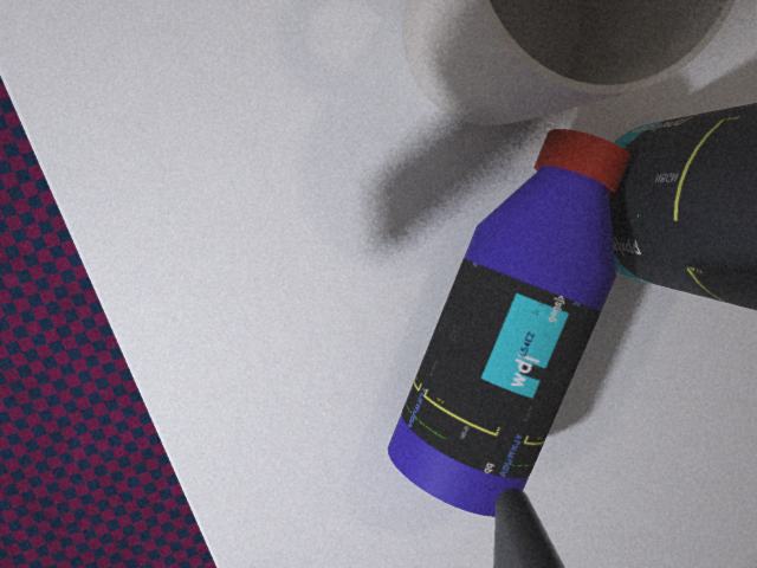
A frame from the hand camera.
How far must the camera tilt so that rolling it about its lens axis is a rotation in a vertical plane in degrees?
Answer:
77°
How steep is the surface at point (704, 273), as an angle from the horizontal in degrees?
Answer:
90°
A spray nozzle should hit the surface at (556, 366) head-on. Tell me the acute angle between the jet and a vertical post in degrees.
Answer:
18°
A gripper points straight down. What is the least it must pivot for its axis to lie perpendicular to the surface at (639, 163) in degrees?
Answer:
90°
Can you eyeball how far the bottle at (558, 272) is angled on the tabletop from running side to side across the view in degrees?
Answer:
69°
